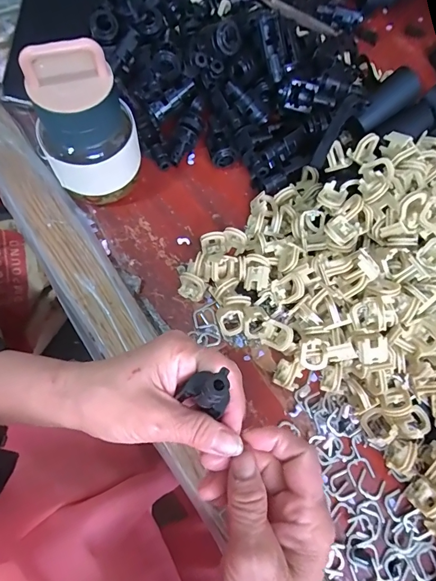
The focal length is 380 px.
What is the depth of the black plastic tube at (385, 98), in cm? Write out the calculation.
Endpoints: (351, 132), (418, 77)
Actual size ≈ 7.8 cm
Size in the image = √((418 − 351)² + (132 − 77)²) = 87 px
Distance from the camera = focal length × actual size / size in the image = 380 × 7.8 / 87 = 34.1 cm
